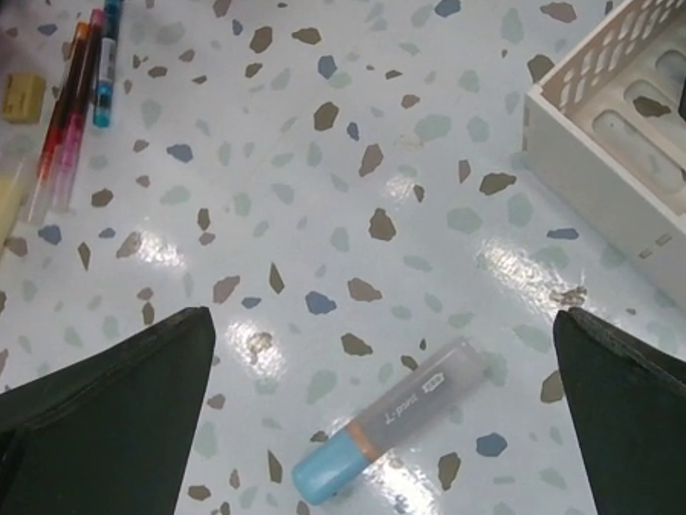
**Question:** quick check: the blue marker seen at (110,64) left or right of the tool tip
Reply in plain English.
**Answer:** The blue marker seen at (110,64) lies to the gripper's left.

**Question:** Robot self-check: advance 700 millimeters in gripper direction; still short of the blue marker seen at (110,64)?
**Answer:** No

